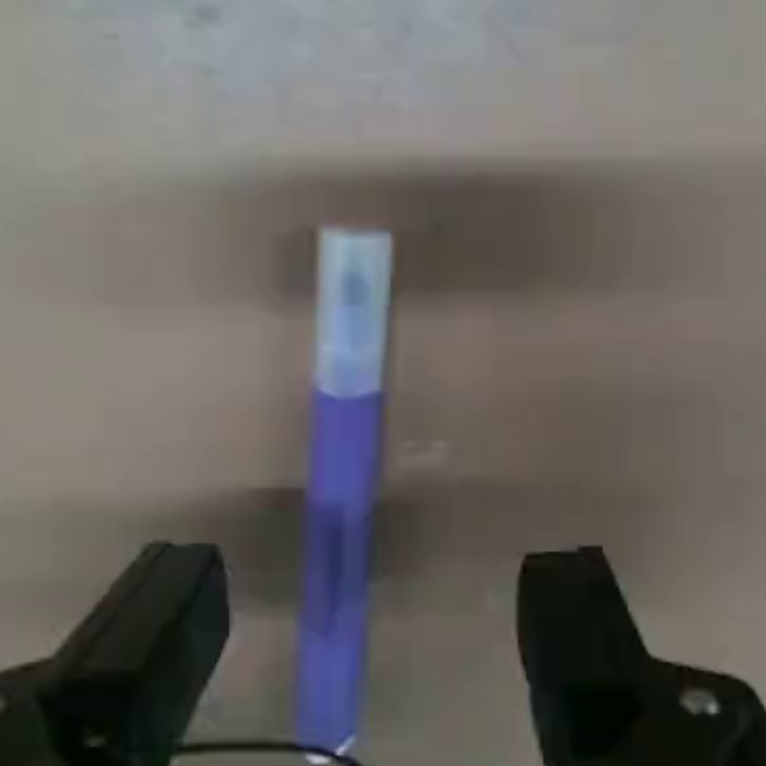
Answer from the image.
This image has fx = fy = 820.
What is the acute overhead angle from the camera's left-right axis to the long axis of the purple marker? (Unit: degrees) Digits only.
86

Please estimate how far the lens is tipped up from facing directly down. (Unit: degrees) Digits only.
18

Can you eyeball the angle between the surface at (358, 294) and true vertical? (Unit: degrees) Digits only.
84

